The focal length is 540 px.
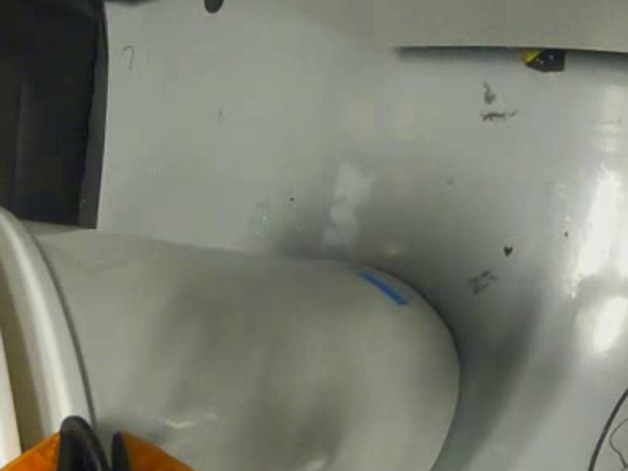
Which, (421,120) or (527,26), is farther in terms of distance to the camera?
(421,120)

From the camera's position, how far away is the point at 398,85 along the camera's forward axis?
0.565 m

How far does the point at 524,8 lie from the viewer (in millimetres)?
321

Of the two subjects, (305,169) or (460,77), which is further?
(305,169)

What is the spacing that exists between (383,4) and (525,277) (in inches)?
11.68

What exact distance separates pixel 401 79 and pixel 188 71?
39.1 cm

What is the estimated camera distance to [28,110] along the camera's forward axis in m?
0.953

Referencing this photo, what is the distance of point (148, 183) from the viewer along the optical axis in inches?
35.79

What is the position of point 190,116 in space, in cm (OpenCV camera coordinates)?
(-18.7, -21.4, 80.7)

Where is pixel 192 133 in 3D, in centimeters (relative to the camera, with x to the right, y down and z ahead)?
(-18.5, -18.4, 81.1)

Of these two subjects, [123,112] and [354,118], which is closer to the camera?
[354,118]

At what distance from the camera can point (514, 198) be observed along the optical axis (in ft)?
1.599

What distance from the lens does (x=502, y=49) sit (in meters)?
0.474

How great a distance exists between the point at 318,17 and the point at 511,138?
0.217 m

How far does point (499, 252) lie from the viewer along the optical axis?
1.647ft

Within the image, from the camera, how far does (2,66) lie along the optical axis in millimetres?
901

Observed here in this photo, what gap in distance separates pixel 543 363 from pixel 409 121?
12.15 inches
